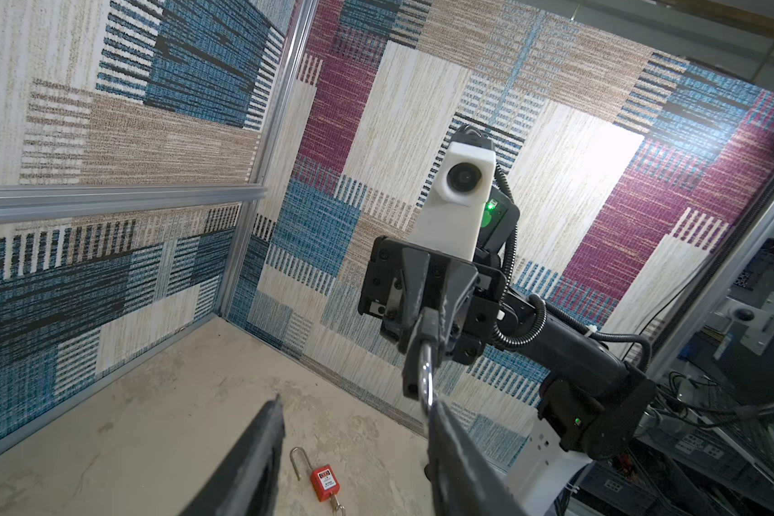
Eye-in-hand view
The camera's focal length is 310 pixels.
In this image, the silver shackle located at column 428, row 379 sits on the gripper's right.
